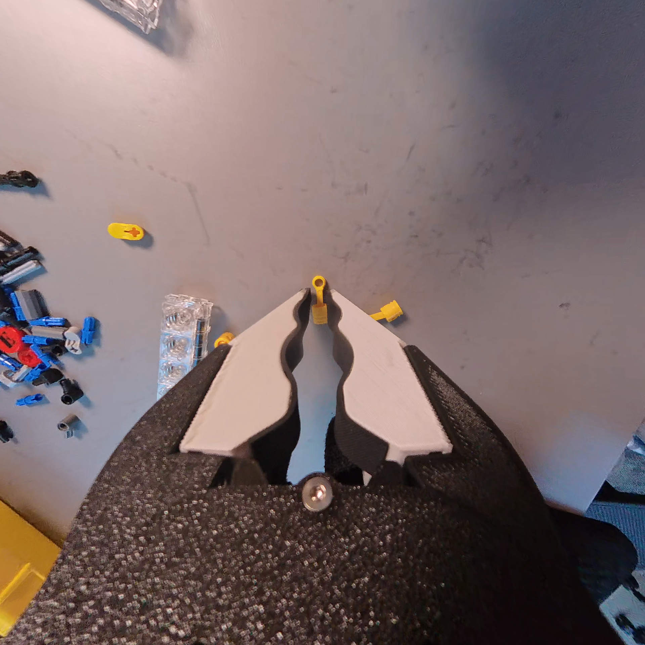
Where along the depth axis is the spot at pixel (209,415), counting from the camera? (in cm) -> 7.2 cm
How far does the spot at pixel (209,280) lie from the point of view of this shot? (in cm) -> 15.4 cm
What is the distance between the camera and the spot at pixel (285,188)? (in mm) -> 140 mm
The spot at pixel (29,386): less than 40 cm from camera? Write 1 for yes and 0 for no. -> 1
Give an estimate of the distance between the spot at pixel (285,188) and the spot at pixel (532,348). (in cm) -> 17.7 cm
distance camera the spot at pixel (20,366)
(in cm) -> 16.4 cm
